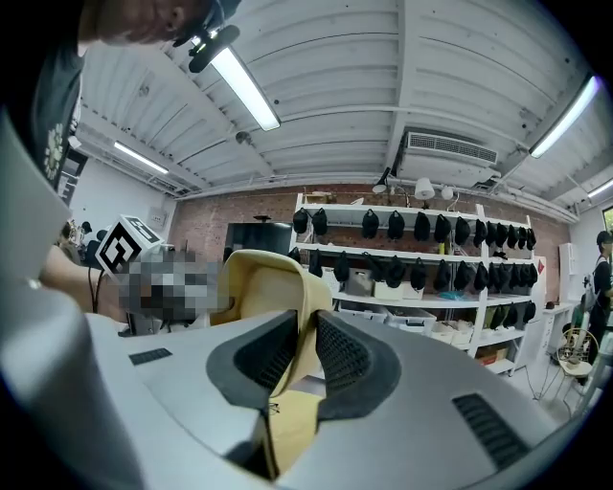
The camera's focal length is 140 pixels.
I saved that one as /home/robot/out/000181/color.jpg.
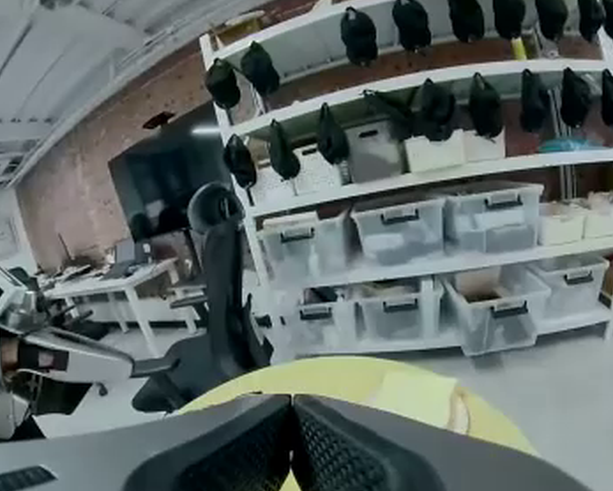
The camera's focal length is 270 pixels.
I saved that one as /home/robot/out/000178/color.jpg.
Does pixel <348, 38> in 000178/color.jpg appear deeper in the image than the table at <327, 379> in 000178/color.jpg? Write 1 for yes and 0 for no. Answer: 1
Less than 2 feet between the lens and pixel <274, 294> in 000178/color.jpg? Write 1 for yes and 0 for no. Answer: 0
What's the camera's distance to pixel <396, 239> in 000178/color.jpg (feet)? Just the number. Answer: 4.1
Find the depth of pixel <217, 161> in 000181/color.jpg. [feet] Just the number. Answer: 8.2
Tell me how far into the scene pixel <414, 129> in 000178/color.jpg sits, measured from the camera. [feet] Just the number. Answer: 3.4
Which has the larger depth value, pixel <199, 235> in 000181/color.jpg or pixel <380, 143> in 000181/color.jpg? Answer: pixel <199, 235> in 000181/color.jpg
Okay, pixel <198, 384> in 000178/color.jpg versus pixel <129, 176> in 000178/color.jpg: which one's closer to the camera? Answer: pixel <198, 384> in 000178/color.jpg
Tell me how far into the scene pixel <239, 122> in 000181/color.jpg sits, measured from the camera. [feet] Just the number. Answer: 5.1
